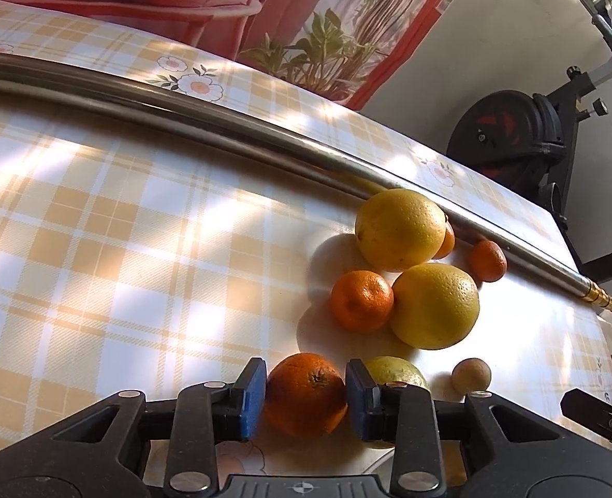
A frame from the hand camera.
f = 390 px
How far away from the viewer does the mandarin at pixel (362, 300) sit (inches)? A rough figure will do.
About 8in.
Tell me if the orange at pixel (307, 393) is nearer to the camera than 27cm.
Yep.
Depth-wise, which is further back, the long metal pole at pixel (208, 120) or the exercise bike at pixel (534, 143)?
Probably the exercise bike.
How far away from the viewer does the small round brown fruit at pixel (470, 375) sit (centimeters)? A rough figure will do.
Maybe 22cm.
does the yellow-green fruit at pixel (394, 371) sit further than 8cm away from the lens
Yep.
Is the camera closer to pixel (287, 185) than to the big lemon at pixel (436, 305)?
Nope.
